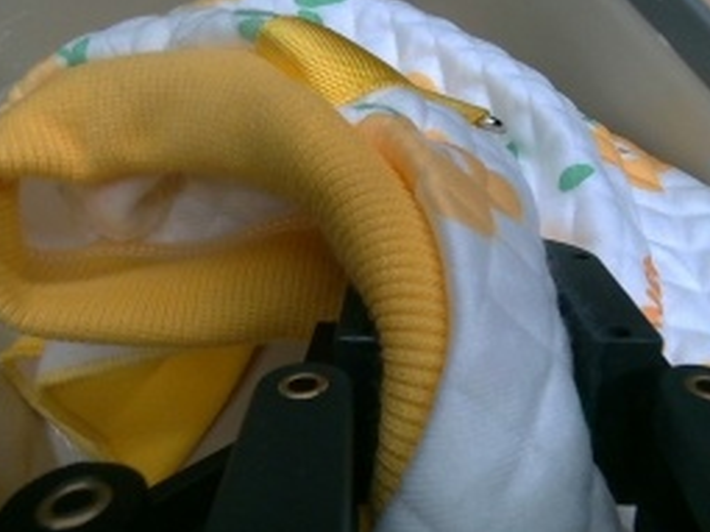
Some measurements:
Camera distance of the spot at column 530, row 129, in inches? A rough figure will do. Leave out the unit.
6
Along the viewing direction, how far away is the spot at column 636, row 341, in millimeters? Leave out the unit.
74
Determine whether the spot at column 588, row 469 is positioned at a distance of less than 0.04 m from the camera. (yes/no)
no
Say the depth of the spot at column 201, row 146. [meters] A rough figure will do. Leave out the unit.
0.09
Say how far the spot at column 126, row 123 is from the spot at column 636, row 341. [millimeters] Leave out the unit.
79
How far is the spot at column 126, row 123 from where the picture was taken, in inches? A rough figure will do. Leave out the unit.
4
